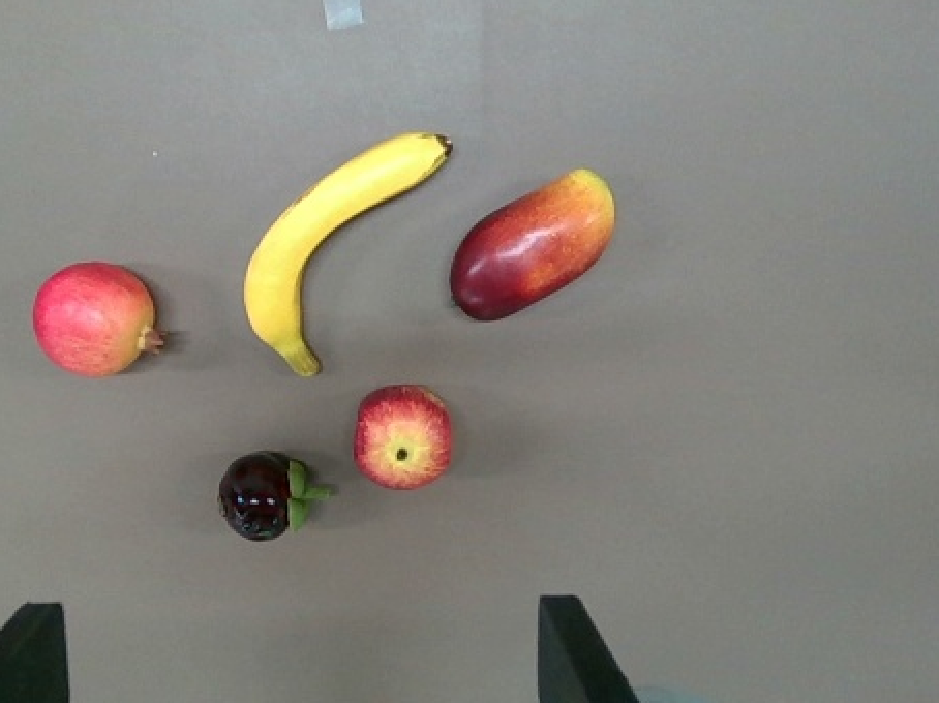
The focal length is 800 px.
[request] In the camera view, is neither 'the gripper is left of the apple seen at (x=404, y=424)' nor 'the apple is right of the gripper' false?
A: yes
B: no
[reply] A
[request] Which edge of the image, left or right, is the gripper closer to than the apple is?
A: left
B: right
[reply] A
